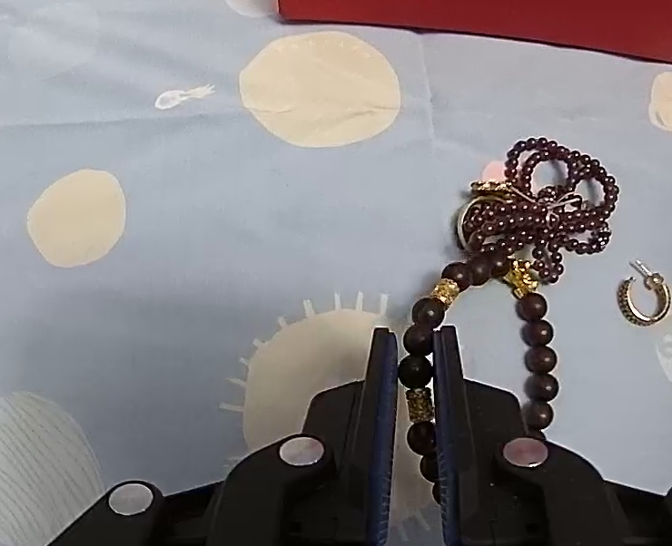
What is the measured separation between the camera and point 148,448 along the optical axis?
0.469 feet

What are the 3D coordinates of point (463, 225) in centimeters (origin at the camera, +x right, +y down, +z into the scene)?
(3.8, -1.4, 16.3)

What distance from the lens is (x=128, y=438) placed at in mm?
144

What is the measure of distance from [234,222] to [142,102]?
5.8cm

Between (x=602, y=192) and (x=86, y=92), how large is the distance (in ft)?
0.60

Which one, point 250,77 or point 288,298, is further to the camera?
point 250,77

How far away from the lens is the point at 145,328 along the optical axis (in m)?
0.15

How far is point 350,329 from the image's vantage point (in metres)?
0.16

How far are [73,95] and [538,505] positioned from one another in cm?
18.9

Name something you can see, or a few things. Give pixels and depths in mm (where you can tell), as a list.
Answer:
- purple bead strand (557, 199)
- light blue planet-print cloth (48, 152): 171 mm
- dark brown bead bracelet (535, 335)

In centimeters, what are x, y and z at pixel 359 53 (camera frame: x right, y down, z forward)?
(0.7, -7.7, 18.7)

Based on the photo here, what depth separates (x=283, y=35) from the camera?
0.19 metres

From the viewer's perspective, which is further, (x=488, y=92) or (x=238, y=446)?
(x=488, y=92)

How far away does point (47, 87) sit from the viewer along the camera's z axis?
17.9 centimetres

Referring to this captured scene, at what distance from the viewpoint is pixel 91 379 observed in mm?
148

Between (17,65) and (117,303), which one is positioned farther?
(17,65)

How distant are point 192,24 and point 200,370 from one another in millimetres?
126

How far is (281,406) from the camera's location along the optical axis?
14.8cm
